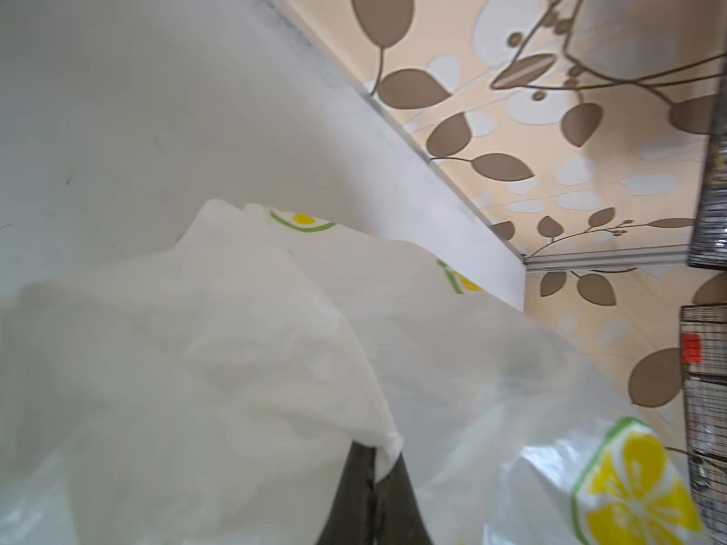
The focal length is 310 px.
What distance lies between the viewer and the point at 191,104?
264mm

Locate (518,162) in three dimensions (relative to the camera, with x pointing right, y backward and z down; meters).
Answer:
(0.269, -0.512, -0.178)

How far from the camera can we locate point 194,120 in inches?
10.45

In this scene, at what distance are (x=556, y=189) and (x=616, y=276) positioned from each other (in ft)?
1.189

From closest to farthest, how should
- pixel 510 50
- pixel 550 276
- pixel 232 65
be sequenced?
pixel 232 65, pixel 510 50, pixel 550 276

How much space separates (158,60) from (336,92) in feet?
0.618

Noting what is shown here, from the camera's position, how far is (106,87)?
0.742 ft

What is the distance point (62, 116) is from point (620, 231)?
880mm

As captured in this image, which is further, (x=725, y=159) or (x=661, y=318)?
(x=661, y=318)

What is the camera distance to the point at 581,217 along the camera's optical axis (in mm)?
620

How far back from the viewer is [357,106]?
15.84 inches

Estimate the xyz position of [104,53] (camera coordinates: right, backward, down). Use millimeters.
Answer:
(-185, -227, -147)

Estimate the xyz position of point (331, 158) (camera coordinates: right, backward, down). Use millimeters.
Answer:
(-37, -366, -127)

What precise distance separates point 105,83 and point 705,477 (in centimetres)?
92.7

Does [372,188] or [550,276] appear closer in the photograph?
[372,188]

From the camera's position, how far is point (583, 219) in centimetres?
62.8

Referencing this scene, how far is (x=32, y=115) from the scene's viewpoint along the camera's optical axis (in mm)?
201

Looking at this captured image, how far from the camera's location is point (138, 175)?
236mm

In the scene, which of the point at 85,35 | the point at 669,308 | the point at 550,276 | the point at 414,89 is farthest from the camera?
the point at 550,276

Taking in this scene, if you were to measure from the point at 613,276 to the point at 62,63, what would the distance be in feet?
3.272

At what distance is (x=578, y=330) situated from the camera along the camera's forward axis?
76.1 centimetres

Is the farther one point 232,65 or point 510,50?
point 510,50

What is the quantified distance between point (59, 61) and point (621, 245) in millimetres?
944
